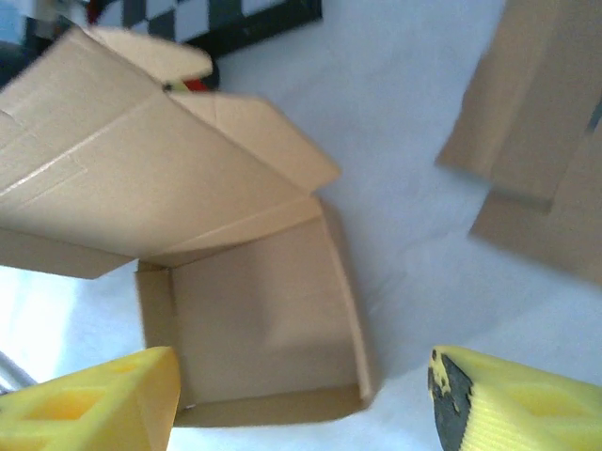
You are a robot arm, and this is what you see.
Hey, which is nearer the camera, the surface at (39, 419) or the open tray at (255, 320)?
The surface at (39, 419)

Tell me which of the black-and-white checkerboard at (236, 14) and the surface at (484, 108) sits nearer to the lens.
The surface at (484, 108)

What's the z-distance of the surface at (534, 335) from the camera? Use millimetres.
Approx. 238 mm

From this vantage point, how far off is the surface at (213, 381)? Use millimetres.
Approx. 350 mm

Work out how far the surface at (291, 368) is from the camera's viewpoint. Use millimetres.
Approx. 314 mm

